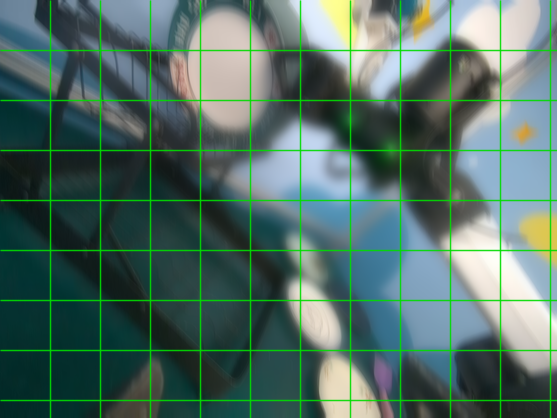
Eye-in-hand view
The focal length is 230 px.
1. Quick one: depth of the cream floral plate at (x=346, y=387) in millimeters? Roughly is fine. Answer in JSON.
{"estimate_mm": 500}
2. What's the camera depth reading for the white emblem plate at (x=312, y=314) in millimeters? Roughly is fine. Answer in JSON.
{"estimate_mm": 607}
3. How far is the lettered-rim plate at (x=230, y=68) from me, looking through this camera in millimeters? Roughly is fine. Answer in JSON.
{"estimate_mm": 386}
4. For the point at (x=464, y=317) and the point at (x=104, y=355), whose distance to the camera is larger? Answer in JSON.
{"estimate": "point at (x=464, y=317)"}
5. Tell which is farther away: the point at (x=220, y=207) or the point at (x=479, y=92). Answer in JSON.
{"estimate": "point at (x=220, y=207)"}
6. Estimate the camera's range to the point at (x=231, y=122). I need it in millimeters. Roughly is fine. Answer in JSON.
{"estimate_mm": 406}
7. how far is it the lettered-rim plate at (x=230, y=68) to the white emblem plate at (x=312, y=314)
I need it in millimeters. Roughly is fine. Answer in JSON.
{"estimate_mm": 544}
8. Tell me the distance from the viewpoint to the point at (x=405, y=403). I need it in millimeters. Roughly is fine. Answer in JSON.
{"estimate_mm": 79}
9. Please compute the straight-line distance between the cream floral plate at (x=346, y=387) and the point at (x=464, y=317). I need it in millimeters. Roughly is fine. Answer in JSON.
{"estimate_mm": 461}
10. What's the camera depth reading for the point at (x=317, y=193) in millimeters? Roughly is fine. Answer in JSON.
{"estimate_mm": 877}
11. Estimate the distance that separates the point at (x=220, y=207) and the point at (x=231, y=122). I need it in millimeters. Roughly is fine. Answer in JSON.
{"estimate_mm": 188}
